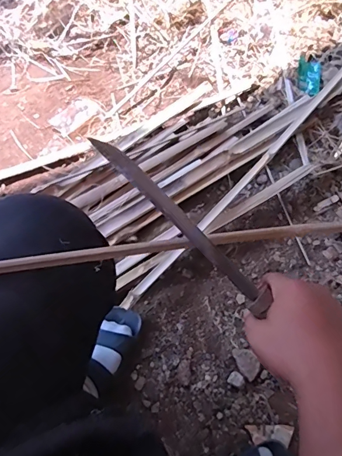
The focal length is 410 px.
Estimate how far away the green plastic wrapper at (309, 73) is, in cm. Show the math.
Endpoints: (310, 59), (310, 96)
Actual size: about 9.3 cm
Size in pixels = 96 - 59 = 37 px
Depth = focal length * actual size / size in pixels = 410 * 9.3 / 37 = 103.1 cm
